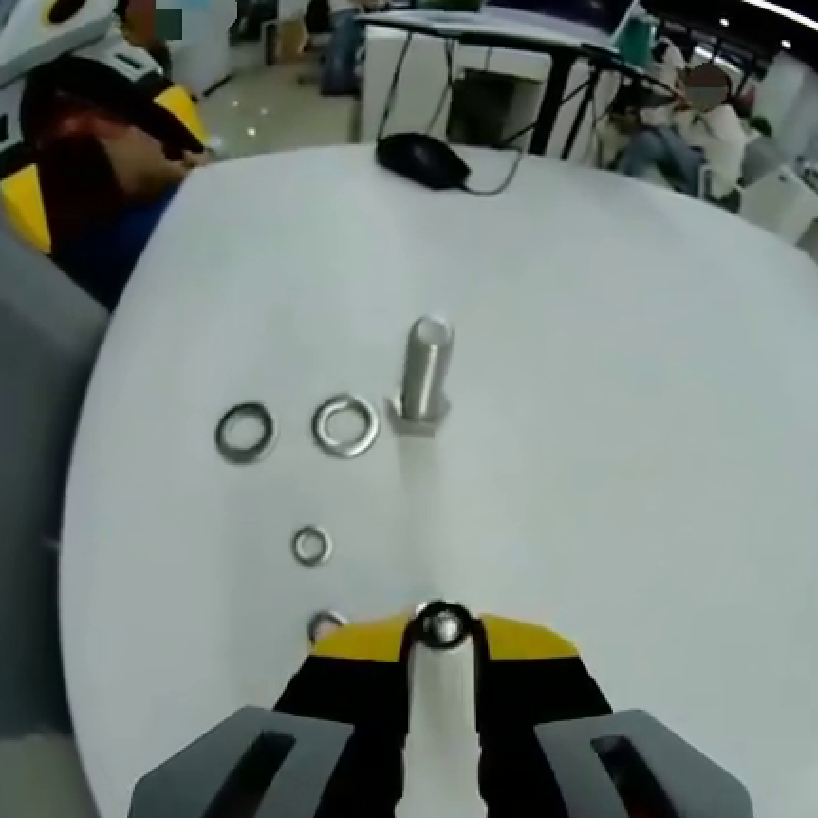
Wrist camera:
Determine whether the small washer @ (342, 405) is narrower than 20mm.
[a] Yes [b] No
[b] No
